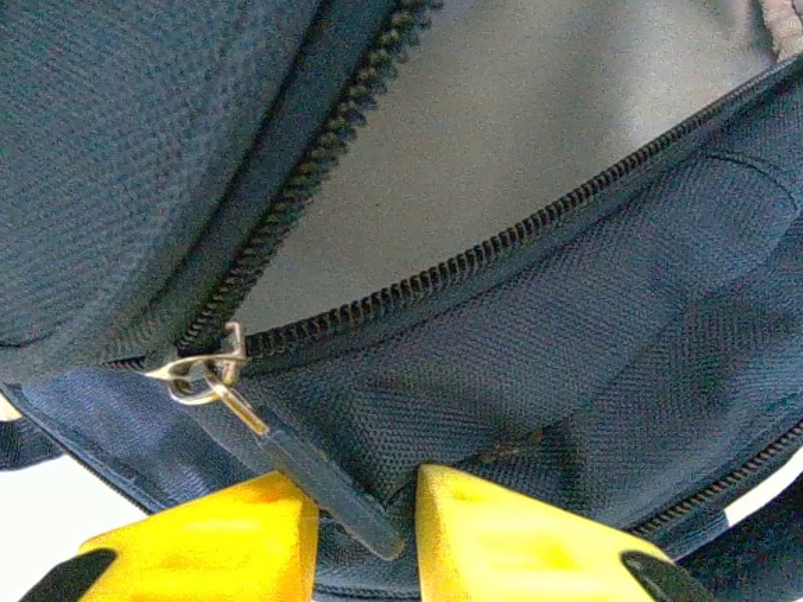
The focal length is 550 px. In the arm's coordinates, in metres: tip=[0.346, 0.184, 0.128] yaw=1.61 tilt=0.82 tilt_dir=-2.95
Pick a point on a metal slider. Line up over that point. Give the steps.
Metal slider: pixel (202, 374)
Where the gripper would land: (367, 493)
Error right in the picture ≈ -0.019 m
Error up in the picture ≈ 0.016 m
Picture right, in the arm's axes = (cos(yaw), sin(yaw)) = (cos(1.61), sin(1.61)) = (-0.039, 0.999)
Picture up, in the arm's axes = (-sin(yaw), cos(yaw)) = (-0.999, -0.039)
Move = error right · picture right + error up · picture up = -0.019 · (-0.039, 0.999) + 0.016 · (-0.999, -0.039) = (-0.015, -0.020) m
New position = tip + move = (0.346, 0.184) + (-0.015, -0.020) = (0.331, 0.164) m
Distance to move = √((-0.015)² + (-0.020)²) = 0.025 m
Lined up before moving (within 0.02 m)? 0.025 ≥ 0.02, so no
